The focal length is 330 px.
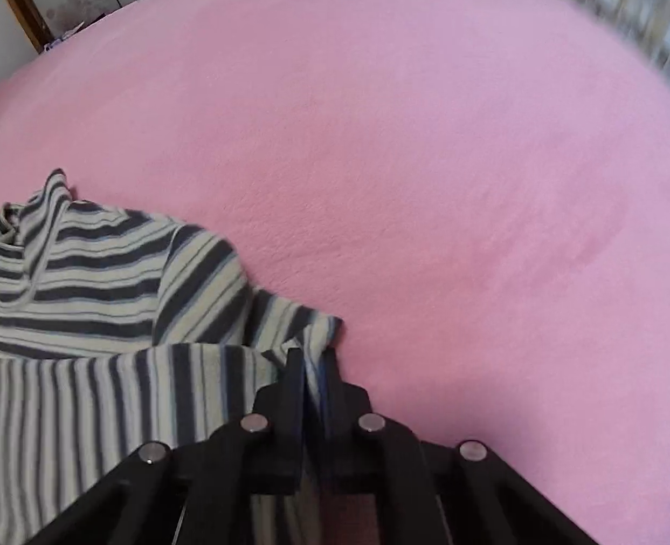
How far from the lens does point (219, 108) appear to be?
199mm

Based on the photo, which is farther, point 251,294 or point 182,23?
point 182,23

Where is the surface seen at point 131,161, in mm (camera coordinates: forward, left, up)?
(188, 140, 78)

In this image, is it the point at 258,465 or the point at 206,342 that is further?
the point at 206,342

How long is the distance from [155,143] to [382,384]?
0.684 ft

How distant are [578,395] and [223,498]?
0.12 m

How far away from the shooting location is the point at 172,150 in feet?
0.60

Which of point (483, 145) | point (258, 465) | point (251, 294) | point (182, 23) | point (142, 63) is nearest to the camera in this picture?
point (258, 465)

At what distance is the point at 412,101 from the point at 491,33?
0.15 metres

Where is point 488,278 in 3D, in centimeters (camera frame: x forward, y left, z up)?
(11.9, -6.0, -0.2)

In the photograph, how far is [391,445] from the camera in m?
0.07

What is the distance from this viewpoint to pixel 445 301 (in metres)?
0.12

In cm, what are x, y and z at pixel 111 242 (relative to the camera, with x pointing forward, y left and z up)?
(14.3, 11.5, 1.6)

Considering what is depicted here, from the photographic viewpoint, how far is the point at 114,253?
13.9 centimetres

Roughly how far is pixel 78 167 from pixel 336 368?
10.39 inches

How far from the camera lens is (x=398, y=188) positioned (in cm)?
14.4

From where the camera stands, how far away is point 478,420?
0.317 ft

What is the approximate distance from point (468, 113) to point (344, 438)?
17.6 cm

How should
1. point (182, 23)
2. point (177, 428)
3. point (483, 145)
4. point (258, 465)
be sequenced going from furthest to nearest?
point (182, 23) > point (483, 145) > point (177, 428) > point (258, 465)

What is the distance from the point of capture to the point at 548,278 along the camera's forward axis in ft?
0.38

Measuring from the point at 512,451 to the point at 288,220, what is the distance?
0.425 feet

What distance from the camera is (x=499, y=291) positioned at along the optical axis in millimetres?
116

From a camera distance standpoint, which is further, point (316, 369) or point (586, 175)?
point (586, 175)
